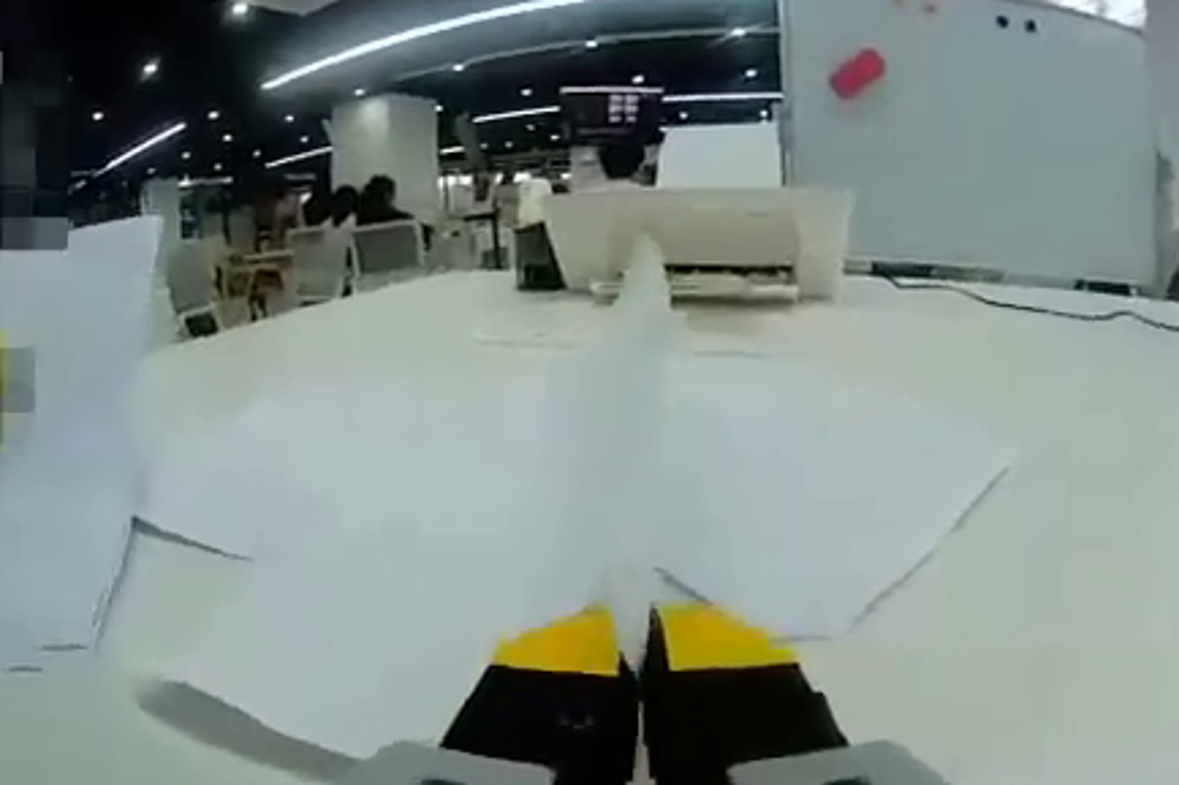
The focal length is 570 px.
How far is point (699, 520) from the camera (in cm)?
22.4
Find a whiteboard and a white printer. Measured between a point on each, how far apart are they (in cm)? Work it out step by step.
Whiteboard: pixel (968, 115), depth ~ 91.6 cm
White printer: pixel (699, 234), depth ~ 76.9 cm
Difference across the image ~ 63.7 cm
Depth difference = 91.6 - 76.9 = 14.7 cm
Straight-line distance = sqrt(difference across the image**2 + depth difference**2) = sqrt(63.7**2 + 14.7**2) = 65.4 cm
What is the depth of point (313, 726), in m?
0.110
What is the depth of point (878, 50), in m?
0.924
